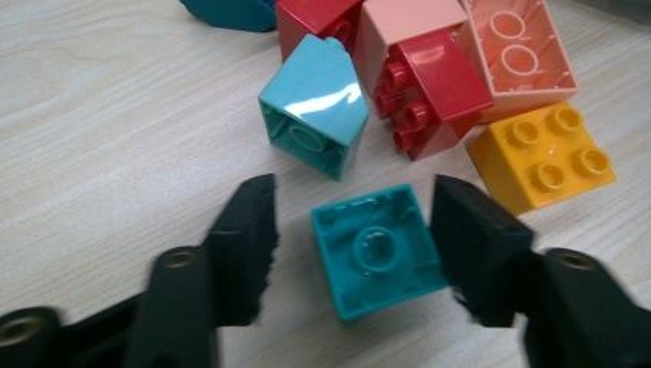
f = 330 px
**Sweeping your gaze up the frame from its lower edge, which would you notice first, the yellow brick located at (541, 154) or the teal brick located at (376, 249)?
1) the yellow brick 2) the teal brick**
2

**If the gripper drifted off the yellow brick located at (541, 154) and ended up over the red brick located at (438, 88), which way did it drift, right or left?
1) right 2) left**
2

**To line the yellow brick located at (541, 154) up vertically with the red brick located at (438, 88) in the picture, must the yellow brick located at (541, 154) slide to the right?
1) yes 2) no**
2

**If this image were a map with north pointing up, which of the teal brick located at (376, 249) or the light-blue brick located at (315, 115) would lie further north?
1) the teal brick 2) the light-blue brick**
2

